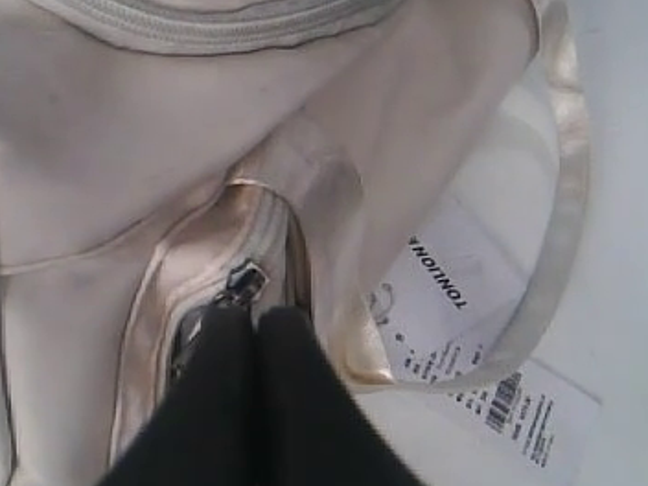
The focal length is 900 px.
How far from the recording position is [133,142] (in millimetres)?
178

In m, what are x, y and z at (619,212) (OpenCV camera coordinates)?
(0.145, -0.016, 0.467)

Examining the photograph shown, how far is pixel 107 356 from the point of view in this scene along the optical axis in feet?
0.631

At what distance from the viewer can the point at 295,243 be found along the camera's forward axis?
22.1cm

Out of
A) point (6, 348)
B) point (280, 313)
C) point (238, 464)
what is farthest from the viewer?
point (6, 348)

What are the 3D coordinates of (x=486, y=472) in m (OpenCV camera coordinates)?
(0.063, 0.089, 0.380)

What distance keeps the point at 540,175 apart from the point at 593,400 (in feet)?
0.369

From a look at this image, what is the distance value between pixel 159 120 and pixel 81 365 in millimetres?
53

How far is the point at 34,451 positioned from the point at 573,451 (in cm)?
25.4

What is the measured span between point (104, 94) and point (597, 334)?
1.006 feet

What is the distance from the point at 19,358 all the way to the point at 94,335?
0.015 metres

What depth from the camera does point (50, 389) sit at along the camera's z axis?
187mm

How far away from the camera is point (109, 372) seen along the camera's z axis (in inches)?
7.77

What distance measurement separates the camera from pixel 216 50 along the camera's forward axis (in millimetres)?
189

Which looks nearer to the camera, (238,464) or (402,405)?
(238,464)

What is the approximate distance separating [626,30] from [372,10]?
1.184ft

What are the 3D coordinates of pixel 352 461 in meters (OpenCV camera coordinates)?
(0.002, 0.019, 0.084)

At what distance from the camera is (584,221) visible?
457 millimetres

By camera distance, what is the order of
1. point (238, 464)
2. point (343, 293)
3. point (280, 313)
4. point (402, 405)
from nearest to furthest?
point (238, 464) → point (280, 313) → point (343, 293) → point (402, 405)

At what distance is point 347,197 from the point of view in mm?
247

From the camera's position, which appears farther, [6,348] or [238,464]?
[6,348]

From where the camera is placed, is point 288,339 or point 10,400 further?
point 10,400

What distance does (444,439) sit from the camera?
0.381 meters
